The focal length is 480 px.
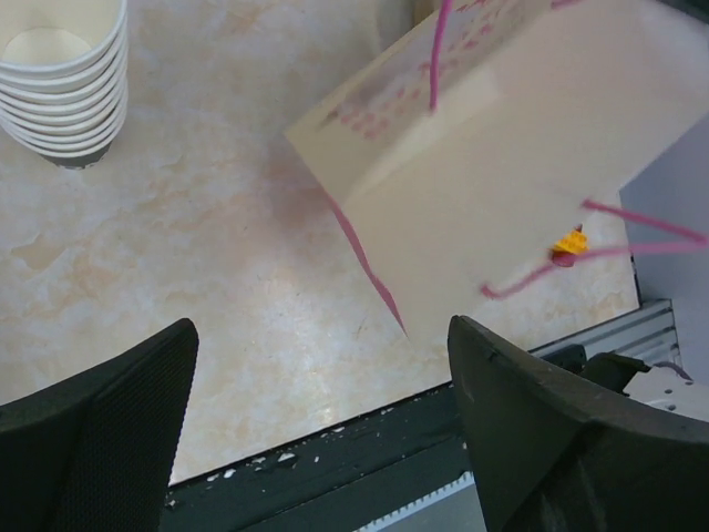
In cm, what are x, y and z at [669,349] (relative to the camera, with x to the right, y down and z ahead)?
(50.6, 13.5, 79.9)

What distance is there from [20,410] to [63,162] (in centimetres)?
36.1

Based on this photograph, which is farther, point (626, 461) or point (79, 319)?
point (79, 319)

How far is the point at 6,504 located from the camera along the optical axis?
58mm

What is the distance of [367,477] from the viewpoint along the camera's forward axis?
54.0cm

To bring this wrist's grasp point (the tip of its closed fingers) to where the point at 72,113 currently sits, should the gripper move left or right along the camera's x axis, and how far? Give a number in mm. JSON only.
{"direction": "left", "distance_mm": 155}

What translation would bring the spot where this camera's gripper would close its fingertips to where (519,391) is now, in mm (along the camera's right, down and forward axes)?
(43, 6, -51)

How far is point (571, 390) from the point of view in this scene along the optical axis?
91 mm

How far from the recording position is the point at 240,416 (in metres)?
0.484

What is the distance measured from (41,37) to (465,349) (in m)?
0.338

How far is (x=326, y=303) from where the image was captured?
0.532 metres

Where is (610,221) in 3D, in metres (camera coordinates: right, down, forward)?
(0.388, -0.068, 0.750)

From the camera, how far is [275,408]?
50.1cm

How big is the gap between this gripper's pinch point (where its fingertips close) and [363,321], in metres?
0.406

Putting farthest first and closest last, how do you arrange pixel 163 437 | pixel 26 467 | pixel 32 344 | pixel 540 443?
pixel 32 344, pixel 163 437, pixel 540 443, pixel 26 467

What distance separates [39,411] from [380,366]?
19.75 inches

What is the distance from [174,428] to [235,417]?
1.256 ft

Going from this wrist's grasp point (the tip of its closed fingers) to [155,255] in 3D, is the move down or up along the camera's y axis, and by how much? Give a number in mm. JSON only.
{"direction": "up", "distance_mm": 30}

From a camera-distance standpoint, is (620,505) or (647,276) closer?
(620,505)

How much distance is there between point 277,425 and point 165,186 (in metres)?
0.270

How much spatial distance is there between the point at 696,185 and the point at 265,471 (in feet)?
2.340

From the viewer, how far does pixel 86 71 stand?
231 mm

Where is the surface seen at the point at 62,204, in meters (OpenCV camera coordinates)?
(-0.266, -0.056, 0.417)

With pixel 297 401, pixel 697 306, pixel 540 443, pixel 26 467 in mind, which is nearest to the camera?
pixel 26 467

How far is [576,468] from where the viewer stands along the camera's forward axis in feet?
0.251

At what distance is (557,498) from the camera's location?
0.083 m

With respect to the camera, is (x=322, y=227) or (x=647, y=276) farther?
(x=647, y=276)
